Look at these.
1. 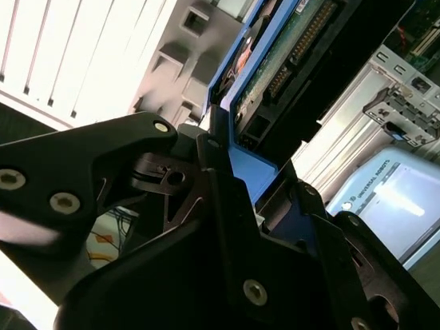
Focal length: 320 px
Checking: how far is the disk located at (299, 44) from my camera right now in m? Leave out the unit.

0.114

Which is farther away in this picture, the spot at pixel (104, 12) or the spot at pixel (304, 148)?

spot at pixel (304, 148)

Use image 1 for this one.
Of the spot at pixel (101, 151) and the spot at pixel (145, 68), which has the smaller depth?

spot at pixel (101, 151)

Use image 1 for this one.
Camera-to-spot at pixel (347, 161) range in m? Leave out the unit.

0.540

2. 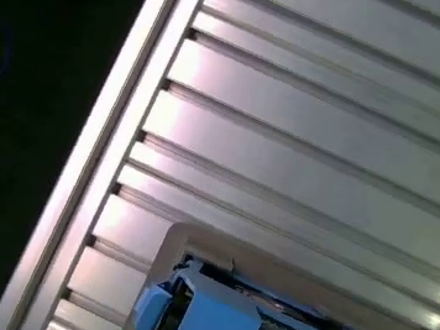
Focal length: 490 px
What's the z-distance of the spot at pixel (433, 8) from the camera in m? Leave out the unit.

0.342

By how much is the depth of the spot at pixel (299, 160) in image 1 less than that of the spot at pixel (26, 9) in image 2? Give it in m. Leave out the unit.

0.646

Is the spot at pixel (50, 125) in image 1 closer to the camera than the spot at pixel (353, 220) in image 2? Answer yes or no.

No

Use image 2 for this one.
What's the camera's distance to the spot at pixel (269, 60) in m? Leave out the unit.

0.341

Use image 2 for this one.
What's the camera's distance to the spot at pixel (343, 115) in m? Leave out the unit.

0.336

